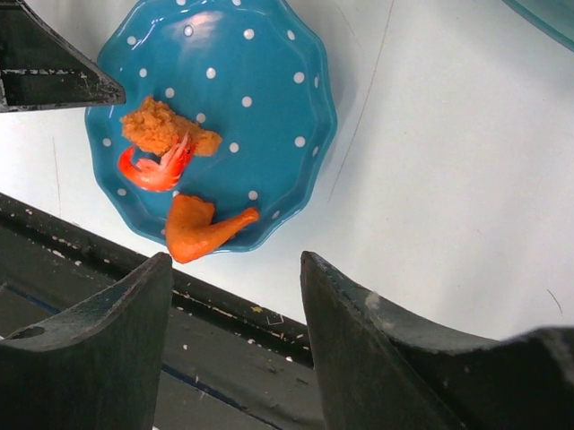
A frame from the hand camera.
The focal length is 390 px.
the food at x=156, y=127 from gripper fingertips: 15.3 centimetres
distance, fingertips to the blue white-dotted plate at x=224, y=57: 18.5 centimetres
